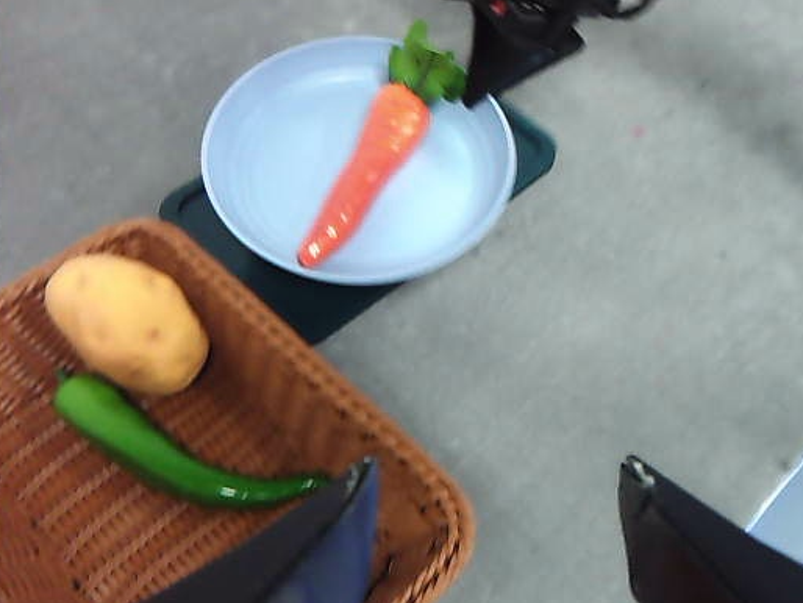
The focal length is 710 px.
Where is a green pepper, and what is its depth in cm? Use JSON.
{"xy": [163, 447], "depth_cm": 38.1}
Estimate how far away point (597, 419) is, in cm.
45.4
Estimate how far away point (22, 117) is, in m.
0.55
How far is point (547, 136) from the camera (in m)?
0.57
